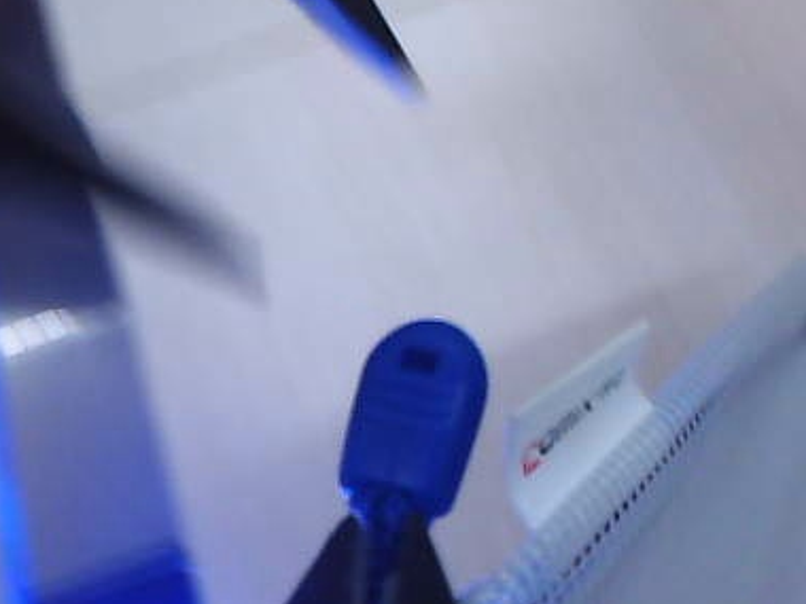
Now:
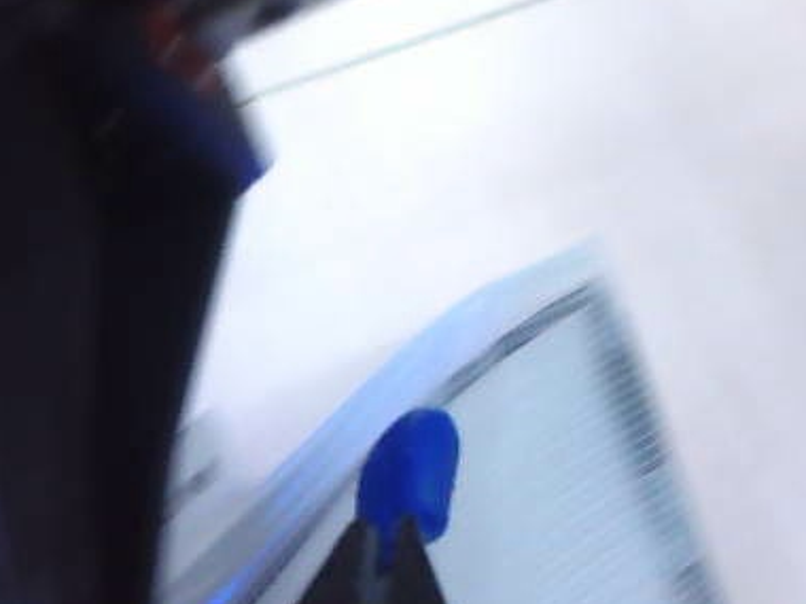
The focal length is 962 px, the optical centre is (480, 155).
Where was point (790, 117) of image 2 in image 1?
out of view
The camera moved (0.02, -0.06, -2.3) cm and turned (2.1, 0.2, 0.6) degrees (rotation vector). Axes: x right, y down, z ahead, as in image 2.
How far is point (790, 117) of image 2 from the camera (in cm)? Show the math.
In image 1: out of view, so can't triangulate
Depth ≈ 47.0 cm
